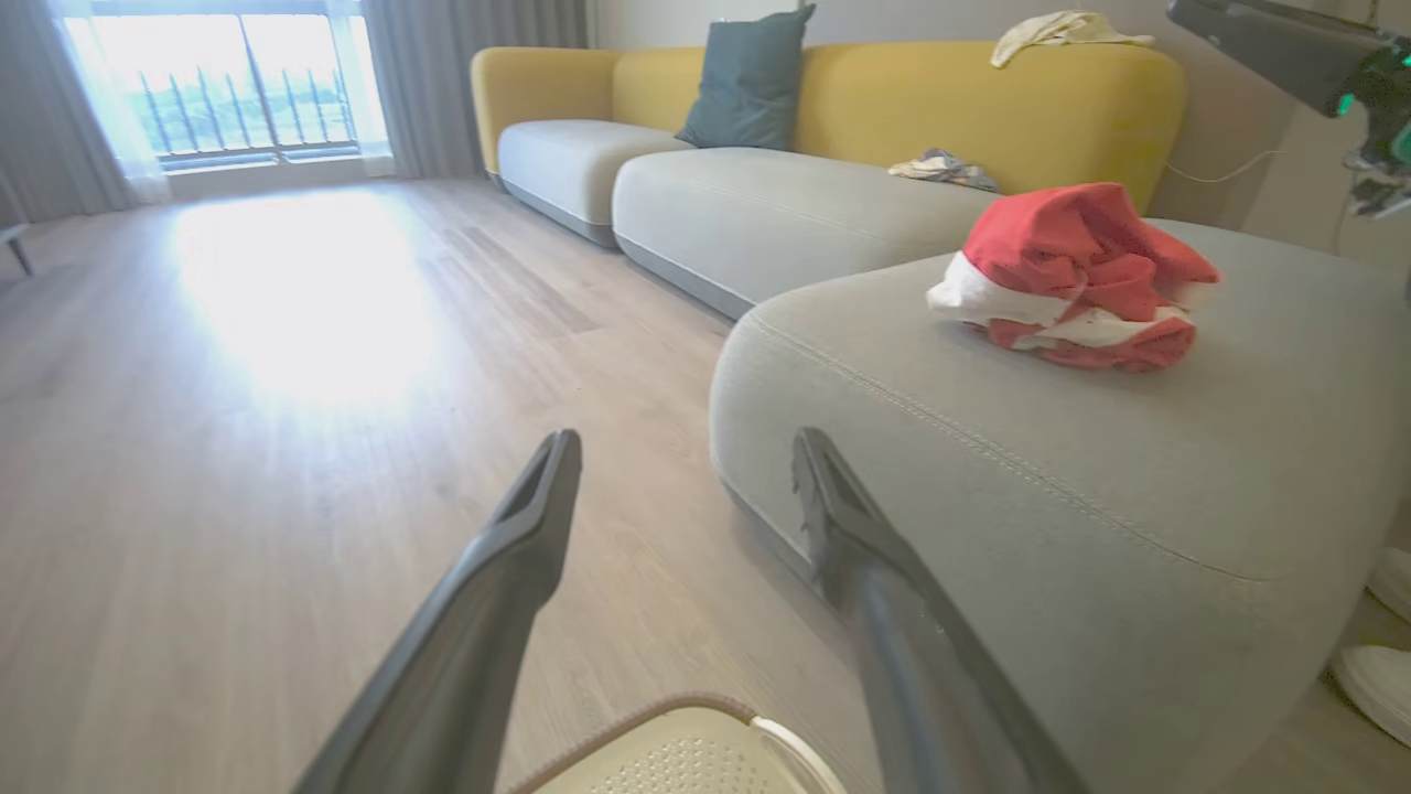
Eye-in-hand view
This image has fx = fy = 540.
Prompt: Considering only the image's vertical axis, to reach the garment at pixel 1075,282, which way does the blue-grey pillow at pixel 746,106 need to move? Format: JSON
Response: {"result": "down"}

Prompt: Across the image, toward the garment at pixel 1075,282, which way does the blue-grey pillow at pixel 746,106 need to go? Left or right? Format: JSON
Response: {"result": "right"}

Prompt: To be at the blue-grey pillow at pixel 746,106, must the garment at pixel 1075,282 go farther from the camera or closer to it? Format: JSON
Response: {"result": "farther"}

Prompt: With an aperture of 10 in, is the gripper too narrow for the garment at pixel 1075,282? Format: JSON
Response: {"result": false}

